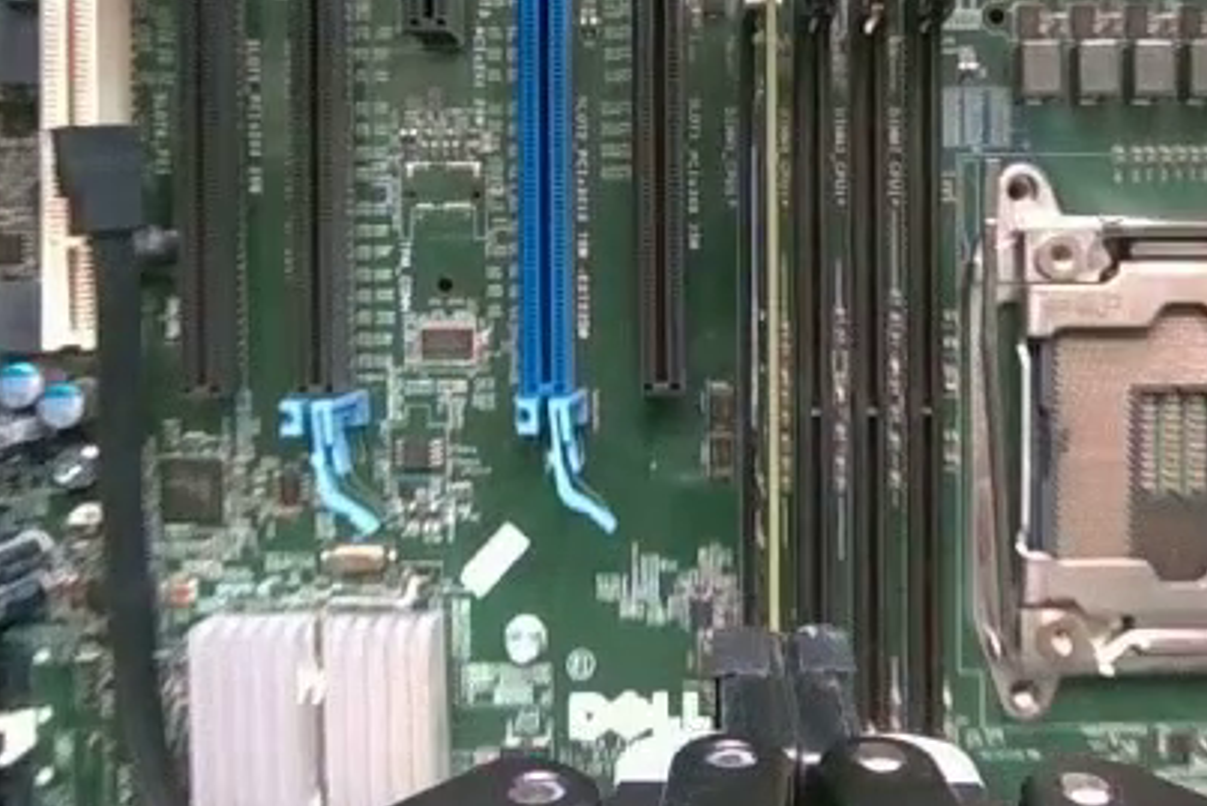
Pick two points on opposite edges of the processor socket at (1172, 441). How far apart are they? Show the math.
Real size ≈ 8.2 cm
Endpoints: (1168, 223), (1177, 672)
Apparent size = √((1177 - 1168)² + (672 - 223)²) = 449 px
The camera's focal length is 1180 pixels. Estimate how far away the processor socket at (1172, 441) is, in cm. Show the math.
Distance from the camera = focal length · real size / apparent size = 1180 · 8.2 / 449 = 21.6 cm
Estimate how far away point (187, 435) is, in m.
0.216
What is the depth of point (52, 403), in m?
0.208
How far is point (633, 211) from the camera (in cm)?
21.6
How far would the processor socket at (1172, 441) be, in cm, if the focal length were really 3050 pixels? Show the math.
Distance from the camera = focal length · real size / apparent size = 3050 · 8.2 / 449 = 55.7 cm
